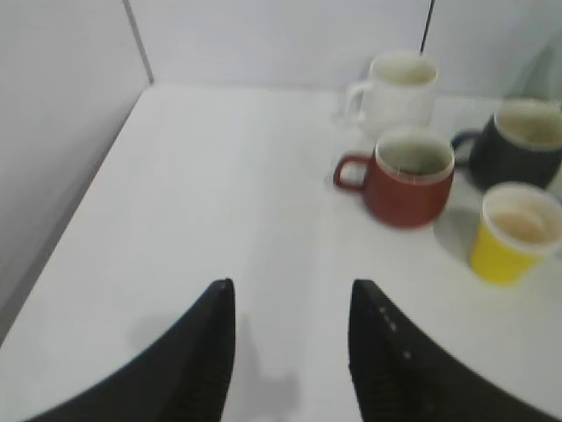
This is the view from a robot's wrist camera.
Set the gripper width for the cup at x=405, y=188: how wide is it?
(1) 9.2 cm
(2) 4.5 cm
(1) 9.2 cm
